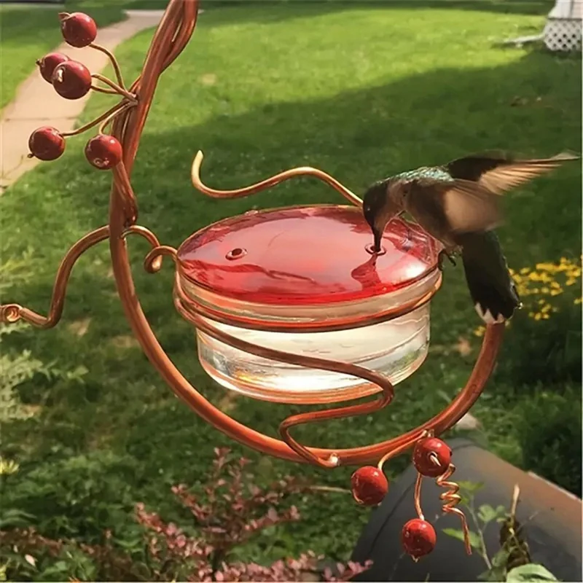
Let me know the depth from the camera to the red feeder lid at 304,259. 54.4 centimeters from the camera.
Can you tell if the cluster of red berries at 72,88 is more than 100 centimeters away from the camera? No
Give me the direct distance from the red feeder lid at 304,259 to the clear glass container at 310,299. Roughly 3.6 centimeters.
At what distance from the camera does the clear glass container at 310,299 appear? Roughly 51.4 centimeters.
